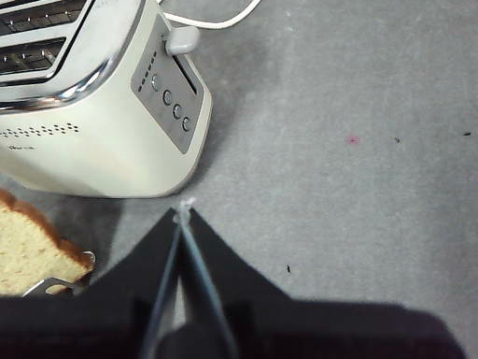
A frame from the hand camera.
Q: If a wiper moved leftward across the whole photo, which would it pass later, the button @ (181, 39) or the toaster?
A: the toaster
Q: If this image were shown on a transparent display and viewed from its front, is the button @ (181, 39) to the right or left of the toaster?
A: right
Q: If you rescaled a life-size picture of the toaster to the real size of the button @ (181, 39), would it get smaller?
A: yes
